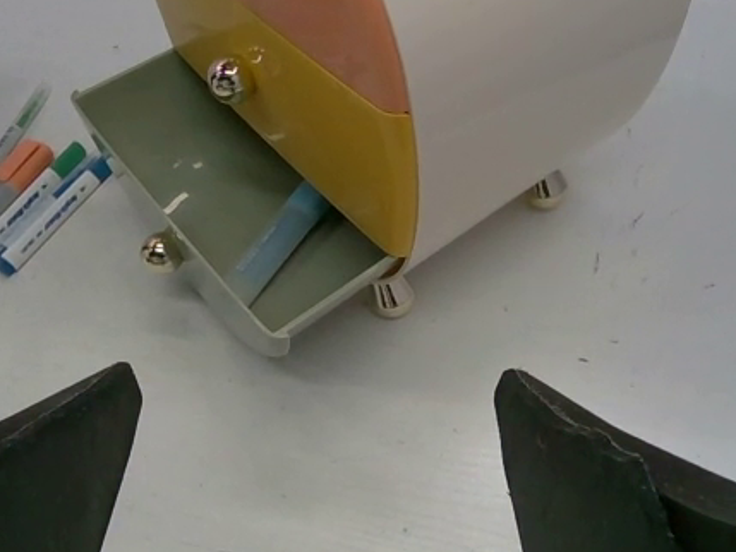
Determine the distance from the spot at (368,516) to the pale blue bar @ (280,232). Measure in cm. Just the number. 16.6
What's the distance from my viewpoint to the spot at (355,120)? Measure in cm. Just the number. 26.1
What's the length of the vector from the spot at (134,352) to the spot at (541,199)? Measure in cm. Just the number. 26.6
